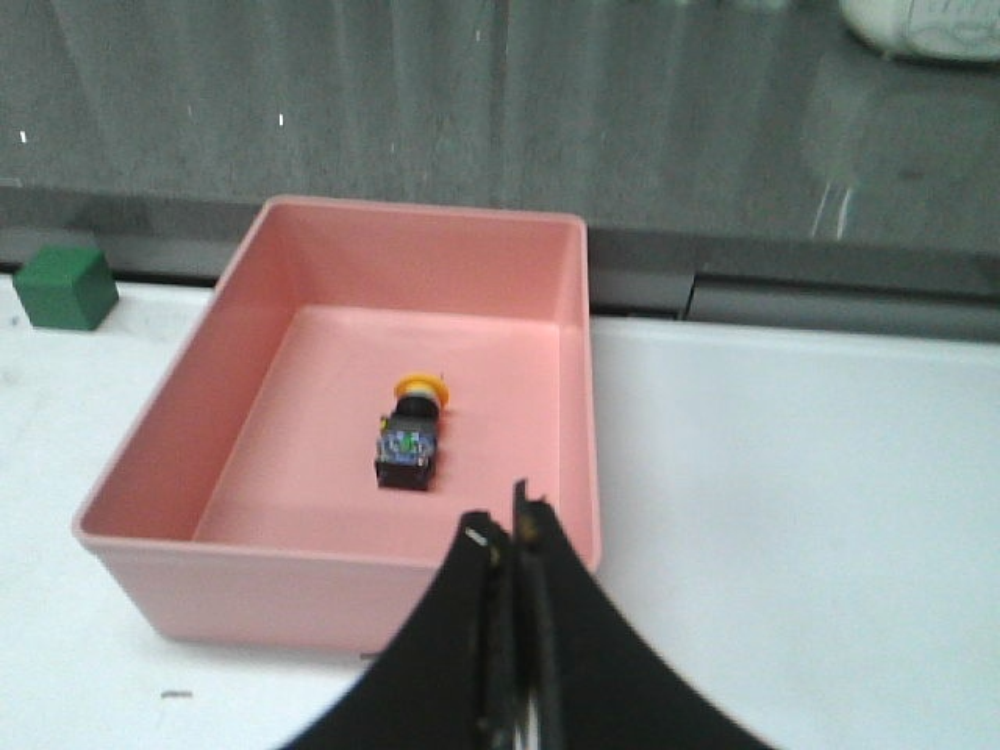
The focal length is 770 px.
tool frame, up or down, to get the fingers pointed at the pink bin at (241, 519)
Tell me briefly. It's down in the gripper's frame.
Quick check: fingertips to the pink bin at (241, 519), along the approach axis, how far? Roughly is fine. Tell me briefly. 31 cm more.
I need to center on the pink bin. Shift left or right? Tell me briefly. Left, I think.
